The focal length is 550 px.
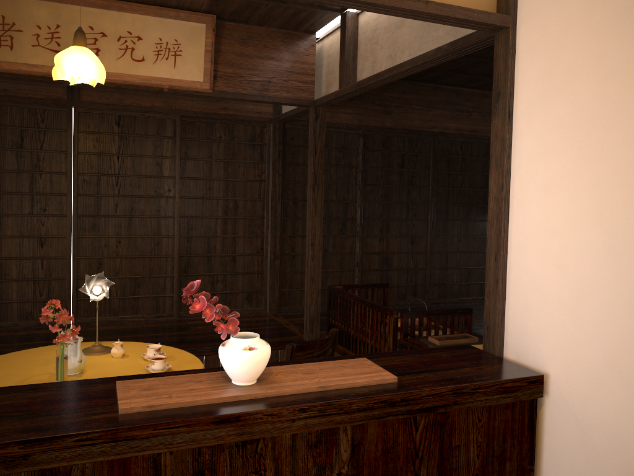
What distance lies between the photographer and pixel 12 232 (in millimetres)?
4861

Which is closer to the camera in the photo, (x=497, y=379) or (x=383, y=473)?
(x=383, y=473)

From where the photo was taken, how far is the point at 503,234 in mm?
2467

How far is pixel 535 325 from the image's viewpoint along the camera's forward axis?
7.62 feet

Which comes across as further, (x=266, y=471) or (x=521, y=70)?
(x=521, y=70)

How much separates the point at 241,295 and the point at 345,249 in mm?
1271

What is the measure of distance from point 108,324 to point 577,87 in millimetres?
4474

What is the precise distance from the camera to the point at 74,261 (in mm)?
5042

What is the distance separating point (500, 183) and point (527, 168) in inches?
5.8

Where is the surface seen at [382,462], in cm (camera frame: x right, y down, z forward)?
(24, 87, 199)

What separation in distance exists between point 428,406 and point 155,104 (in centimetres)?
418

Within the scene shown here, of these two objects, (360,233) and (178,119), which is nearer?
(178,119)

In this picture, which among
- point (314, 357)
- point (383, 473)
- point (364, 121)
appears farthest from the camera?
point (364, 121)

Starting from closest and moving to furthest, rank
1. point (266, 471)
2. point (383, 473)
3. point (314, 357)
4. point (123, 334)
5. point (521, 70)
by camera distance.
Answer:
1. point (266, 471)
2. point (383, 473)
3. point (521, 70)
4. point (314, 357)
5. point (123, 334)

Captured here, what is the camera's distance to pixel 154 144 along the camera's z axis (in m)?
5.28

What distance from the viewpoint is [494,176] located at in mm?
2520

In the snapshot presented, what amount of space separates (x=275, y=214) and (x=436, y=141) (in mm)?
2144

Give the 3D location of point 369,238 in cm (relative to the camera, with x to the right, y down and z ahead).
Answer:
(59, 18, 620)

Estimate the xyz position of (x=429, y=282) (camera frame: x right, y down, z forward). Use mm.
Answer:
(1331, 713, 6503)

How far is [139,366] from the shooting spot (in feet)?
10.1

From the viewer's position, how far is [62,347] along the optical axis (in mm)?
2716

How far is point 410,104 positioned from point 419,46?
304cm

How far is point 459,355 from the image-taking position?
2.48 m
